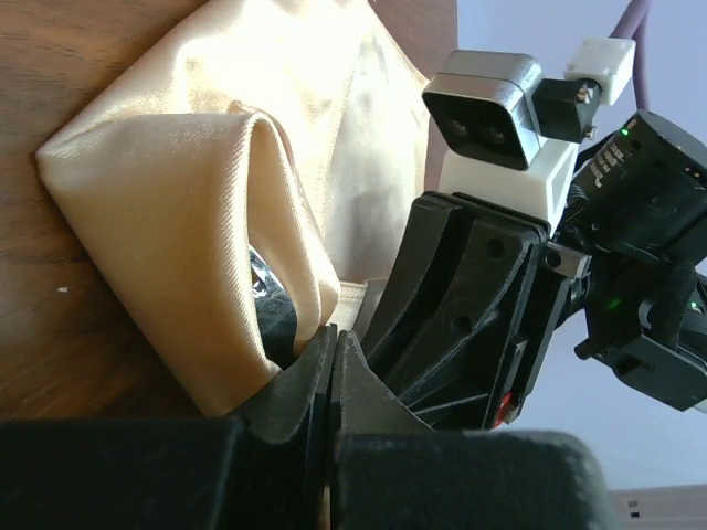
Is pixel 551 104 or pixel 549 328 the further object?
pixel 549 328

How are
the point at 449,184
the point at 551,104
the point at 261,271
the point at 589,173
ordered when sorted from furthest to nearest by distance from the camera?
the point at 589,173 → the point at 449,184 → the point at 551,104 → the point at 261,271

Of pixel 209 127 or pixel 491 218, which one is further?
pixel 491 218

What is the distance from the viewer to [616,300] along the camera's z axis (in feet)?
0.80

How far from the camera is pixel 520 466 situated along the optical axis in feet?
0.10

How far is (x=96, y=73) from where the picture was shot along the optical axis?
9.3cm

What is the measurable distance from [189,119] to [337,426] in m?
0.07

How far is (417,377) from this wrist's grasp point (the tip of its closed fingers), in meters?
0.04

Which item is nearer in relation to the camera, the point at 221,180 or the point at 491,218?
the point at 221,180

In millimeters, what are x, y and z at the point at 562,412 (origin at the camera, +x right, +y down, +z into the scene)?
(347, 247, 733)

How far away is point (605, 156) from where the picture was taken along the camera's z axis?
0.690 feet

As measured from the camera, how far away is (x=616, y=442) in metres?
0.71

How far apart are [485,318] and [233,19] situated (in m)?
0.13

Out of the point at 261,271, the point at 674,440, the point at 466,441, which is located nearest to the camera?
the point at 466,441

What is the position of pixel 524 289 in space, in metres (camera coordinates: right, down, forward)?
(0.064, 0.008, 0.168)

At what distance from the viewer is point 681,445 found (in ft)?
2.22

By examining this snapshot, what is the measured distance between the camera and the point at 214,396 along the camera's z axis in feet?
0.34

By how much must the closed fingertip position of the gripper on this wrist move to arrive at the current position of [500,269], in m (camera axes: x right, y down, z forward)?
(0.060, -0.024, 0.011)

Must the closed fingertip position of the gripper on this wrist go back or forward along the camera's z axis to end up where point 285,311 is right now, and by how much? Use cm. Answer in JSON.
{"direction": "back", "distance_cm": 2.5}

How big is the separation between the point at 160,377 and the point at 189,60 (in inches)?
3.27

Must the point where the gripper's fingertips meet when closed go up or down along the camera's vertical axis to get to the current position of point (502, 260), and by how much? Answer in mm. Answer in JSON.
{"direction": "up", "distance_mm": 28}

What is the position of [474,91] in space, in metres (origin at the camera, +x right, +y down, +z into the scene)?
(0.040, -0.062, 0.149)

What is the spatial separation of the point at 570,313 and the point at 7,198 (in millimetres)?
232

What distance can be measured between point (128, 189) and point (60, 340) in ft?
0.11

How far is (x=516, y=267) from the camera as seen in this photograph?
158 millimetres

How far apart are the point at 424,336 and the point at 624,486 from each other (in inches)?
30.72

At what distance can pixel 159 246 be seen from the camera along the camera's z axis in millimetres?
87
